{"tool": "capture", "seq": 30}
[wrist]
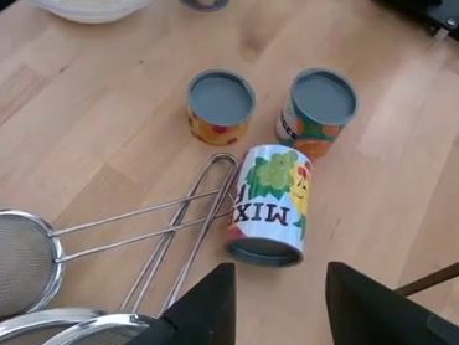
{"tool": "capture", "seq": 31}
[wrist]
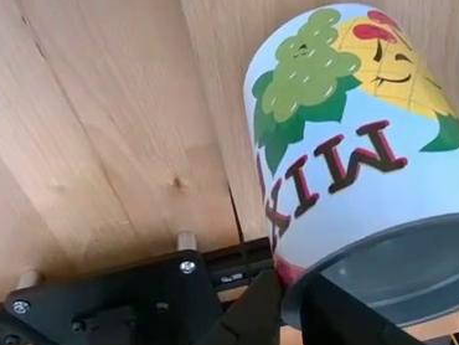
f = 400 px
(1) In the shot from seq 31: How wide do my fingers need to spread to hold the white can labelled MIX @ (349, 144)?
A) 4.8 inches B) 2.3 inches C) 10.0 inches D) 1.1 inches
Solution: B)
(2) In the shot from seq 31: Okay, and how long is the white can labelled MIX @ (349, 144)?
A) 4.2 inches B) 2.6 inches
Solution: A)
